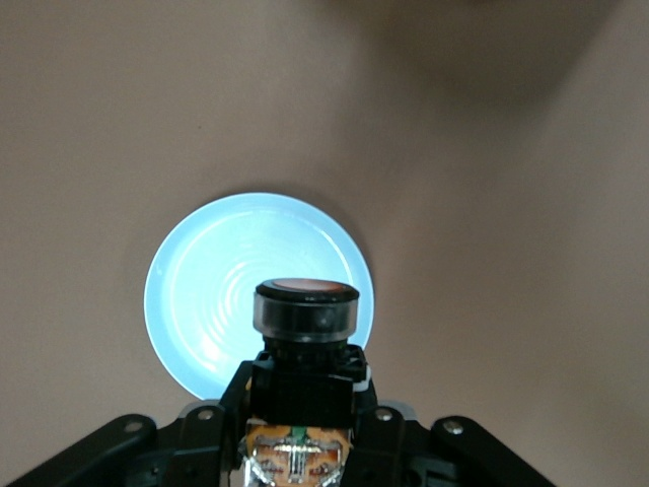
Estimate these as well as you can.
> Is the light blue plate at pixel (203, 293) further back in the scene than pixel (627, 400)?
No.
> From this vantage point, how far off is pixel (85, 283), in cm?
32.5 centimeters.
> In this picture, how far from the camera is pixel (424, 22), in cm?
32.0 centimeters.
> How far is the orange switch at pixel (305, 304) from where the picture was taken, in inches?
5.0 inches.
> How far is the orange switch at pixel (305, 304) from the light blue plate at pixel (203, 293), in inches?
8.7 inches.
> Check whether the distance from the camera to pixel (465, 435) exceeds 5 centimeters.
Yes.
